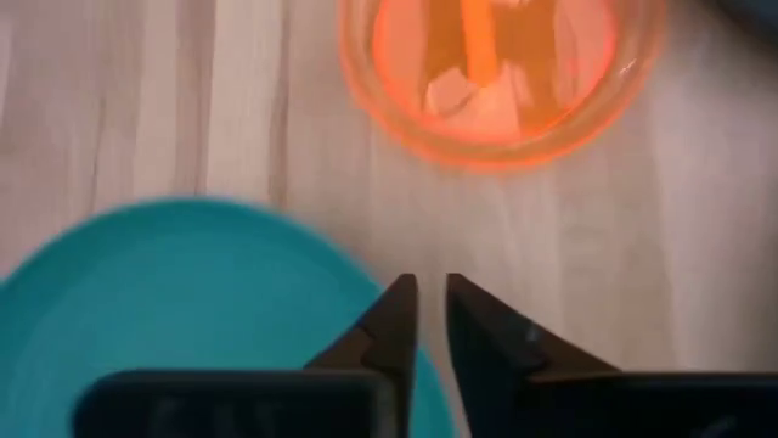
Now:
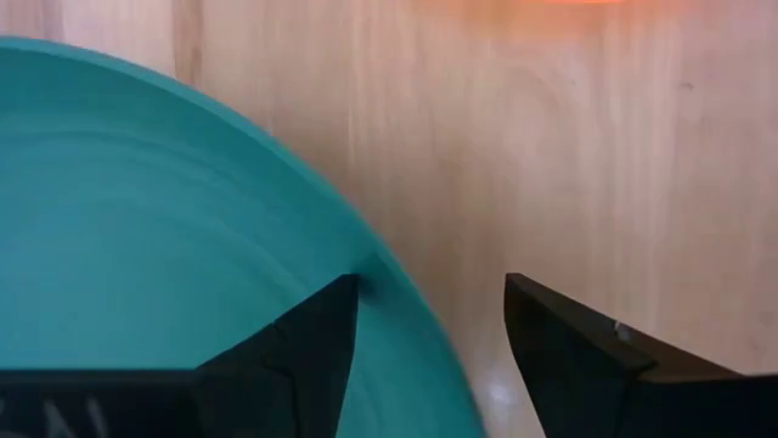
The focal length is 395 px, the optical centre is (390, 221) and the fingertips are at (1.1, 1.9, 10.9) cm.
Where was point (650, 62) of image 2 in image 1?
[542, 195]
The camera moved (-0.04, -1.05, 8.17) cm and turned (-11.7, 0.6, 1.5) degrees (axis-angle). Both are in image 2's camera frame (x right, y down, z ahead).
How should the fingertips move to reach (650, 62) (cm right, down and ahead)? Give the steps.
Same point in image 1: (542, 195)
Lens distortion: small
With the camera's turn undone = (542, 195) rotated by (11.7, -0.6, -1.5) degrees = (541, 108)
Disparity in x = 541 − 650 = -109 px
Pixels from centre = 541 − 390 = 151 px
Depth = (focal length × move right − pixels from centre × move ahead) ÷ disparity = (395 × (-0.04) − 151 × 8.17) ÷ (-109) = (-15.8 − 1233.67) ÷ (-109) = -1249.47 ÷ (-109) = 11.5 cm
Right of the camera = (x − centre x) × depth ÷ focal length = (650 − 390) × 11.5 ÷ 395 = 7.6 cm
Down from the camera = (y − centre y) × depth ÷ focal length = (62 − 221) × 11.5 ÷ 395 = -4.6 cm
Offset = (right, down, depth) − fingertips = (7.6, -4.6, 11.5) − (1.1, 1.9, 10.9) = (6.5, -6.5, 0.6) cm
Between the fingers? no
